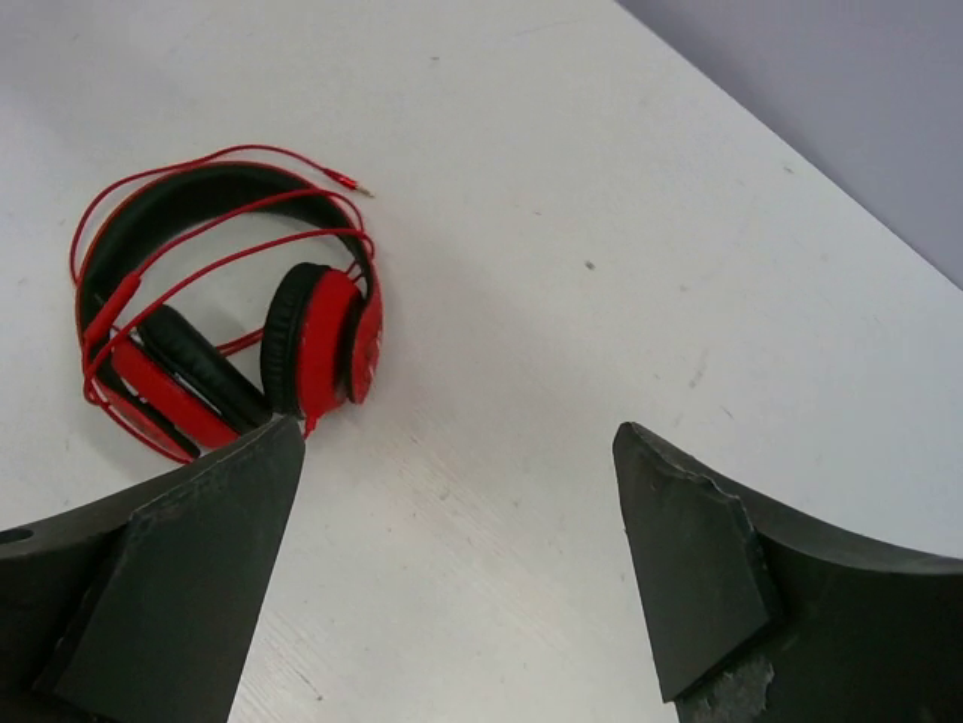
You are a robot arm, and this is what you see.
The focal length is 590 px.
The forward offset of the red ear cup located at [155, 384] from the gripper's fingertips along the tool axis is 92 millimetres.
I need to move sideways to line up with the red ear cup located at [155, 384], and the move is 153 millimetres to the left.
